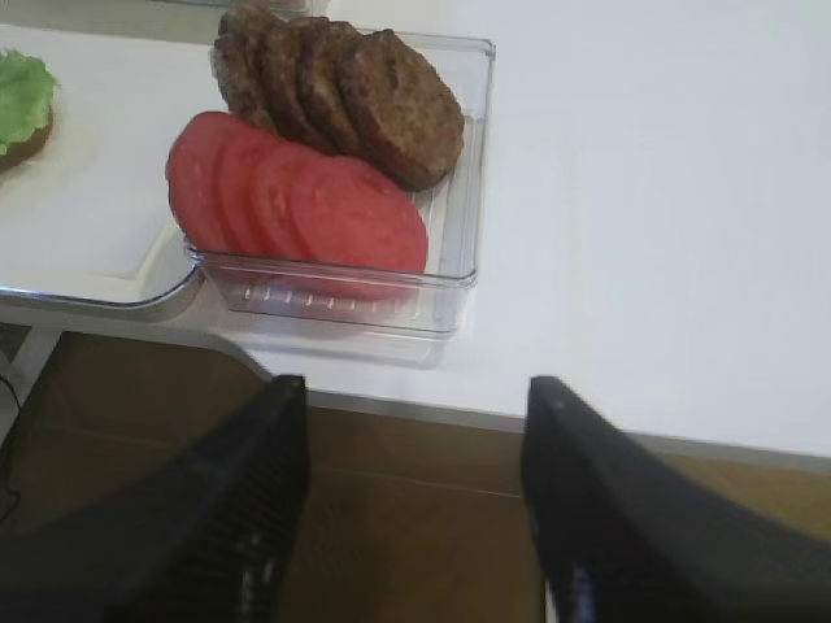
(1) How far is the thin red slice at column 195, row 152 from me, looking through this camera?
Solution: It's roughly 0.291 m from the lens.
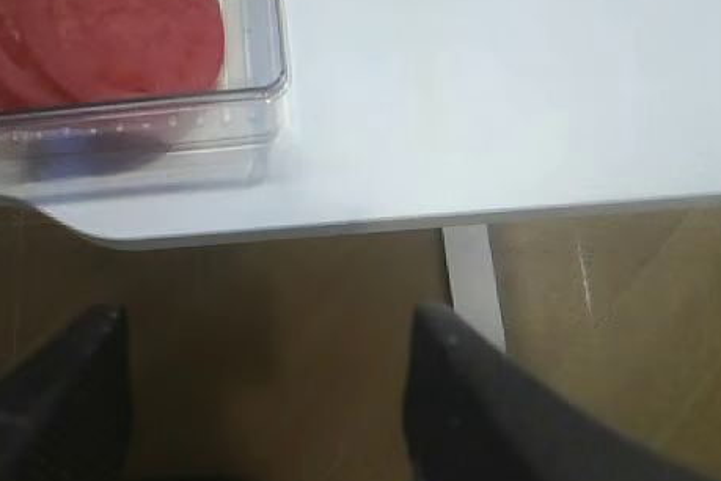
(2) How far is the thin red slice at column 121, row 16 from me, looking through this camera?
Solution: It's roughly 0.291 m from the lens.
